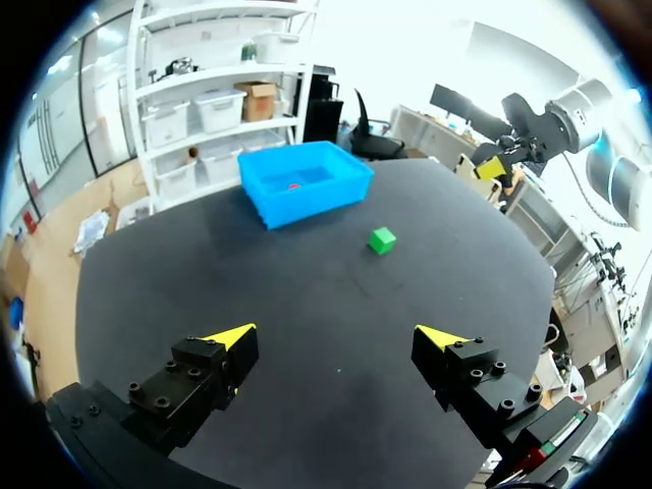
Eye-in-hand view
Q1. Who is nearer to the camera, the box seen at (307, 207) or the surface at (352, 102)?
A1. The box seen at (307, 207)

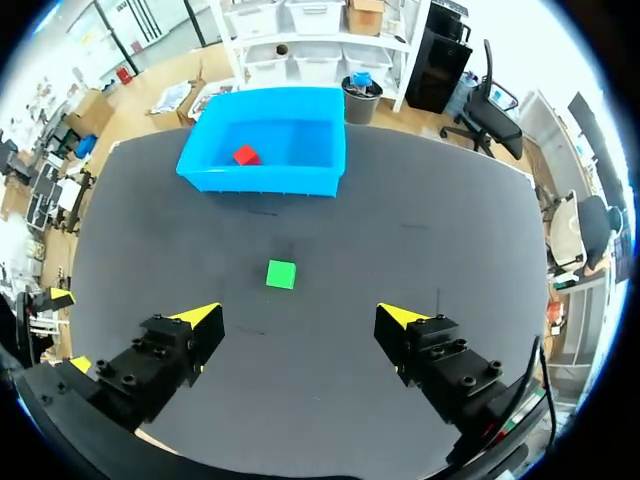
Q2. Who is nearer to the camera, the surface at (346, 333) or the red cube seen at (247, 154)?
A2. The surface at (346, 333)

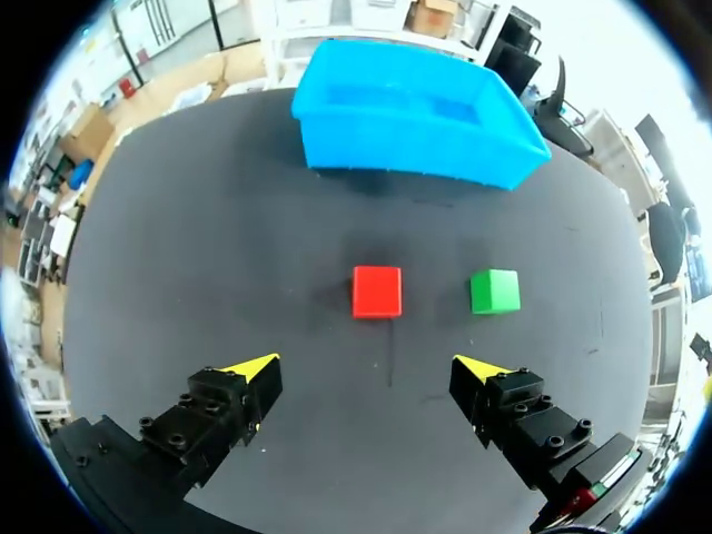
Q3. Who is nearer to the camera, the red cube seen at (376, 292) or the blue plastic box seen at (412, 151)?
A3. The red cube

